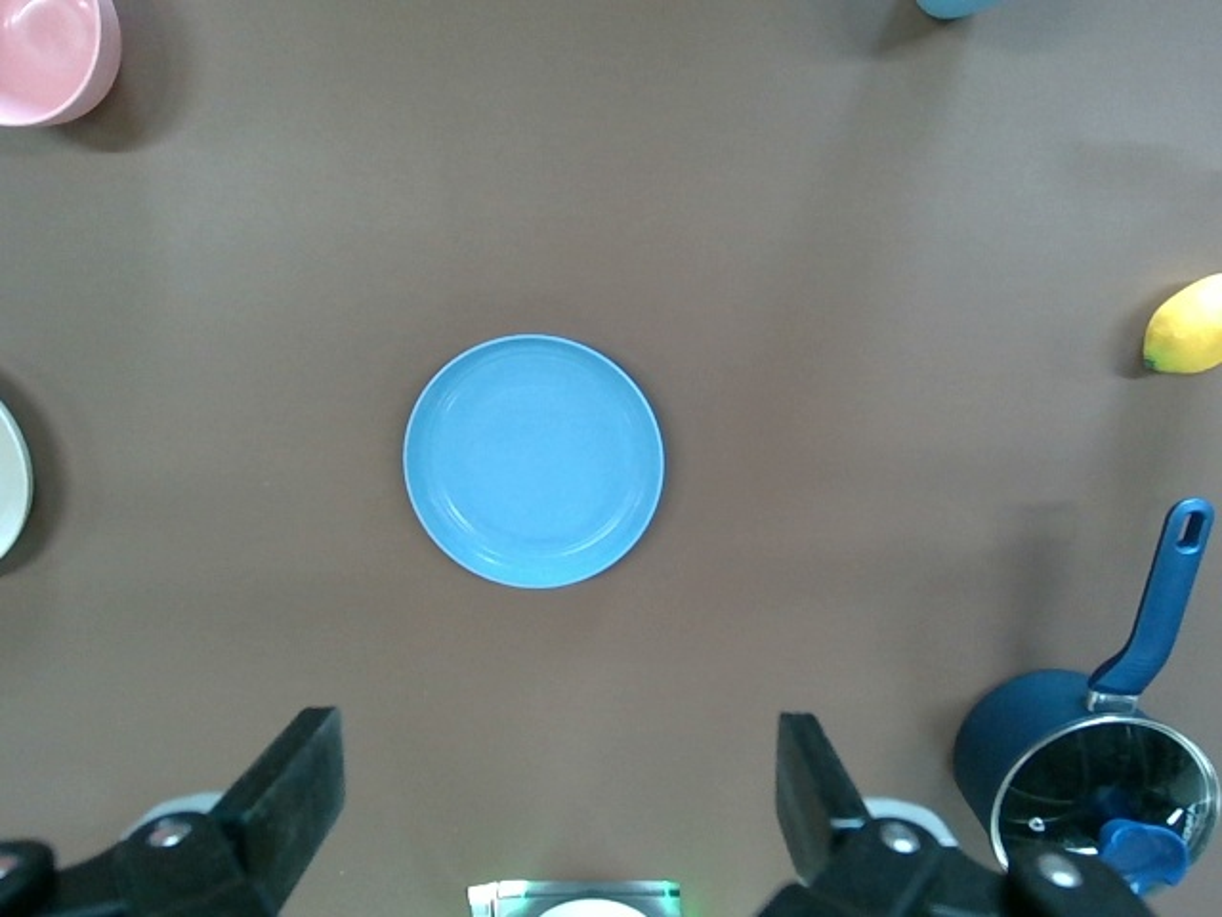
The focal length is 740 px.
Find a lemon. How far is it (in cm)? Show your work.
Position in the image: (1186, 325)
Edges: (1181, 291), (1181, 373)
Apparent size = 373 − 291 = 82 px
True size ≈ 6.0 cm
Depth = focal length × true size ÷ apparent size = 740 × 6.0 ÷ 82 = 54.1 cm
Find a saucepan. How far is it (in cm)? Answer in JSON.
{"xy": [1096, 755], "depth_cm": 55.5}
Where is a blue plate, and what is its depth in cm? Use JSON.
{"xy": [537, 463], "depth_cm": 58.4}
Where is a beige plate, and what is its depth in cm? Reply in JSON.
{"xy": [10, 480], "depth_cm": 57.8}
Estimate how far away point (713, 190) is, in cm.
54.3
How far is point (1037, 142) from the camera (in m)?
0.531
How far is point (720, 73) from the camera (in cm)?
52.5
